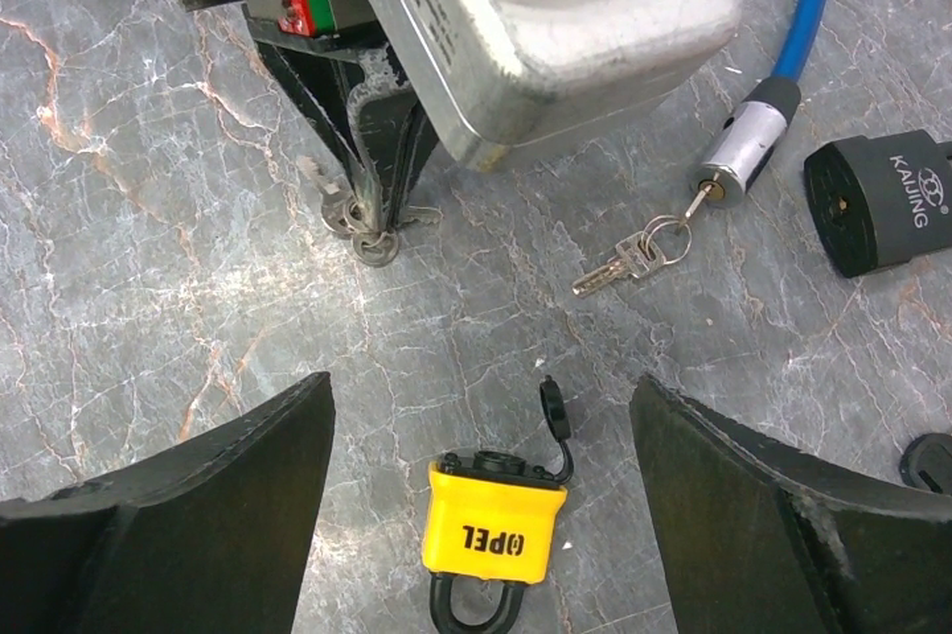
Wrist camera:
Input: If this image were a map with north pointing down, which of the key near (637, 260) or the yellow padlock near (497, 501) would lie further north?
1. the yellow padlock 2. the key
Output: 1.
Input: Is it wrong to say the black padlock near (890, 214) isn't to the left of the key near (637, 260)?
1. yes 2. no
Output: 2.
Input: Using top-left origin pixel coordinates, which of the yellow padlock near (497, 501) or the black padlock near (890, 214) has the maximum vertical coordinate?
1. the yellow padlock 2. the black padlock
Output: 1.
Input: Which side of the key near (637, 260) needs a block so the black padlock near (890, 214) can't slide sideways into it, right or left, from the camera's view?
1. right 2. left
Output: 1.
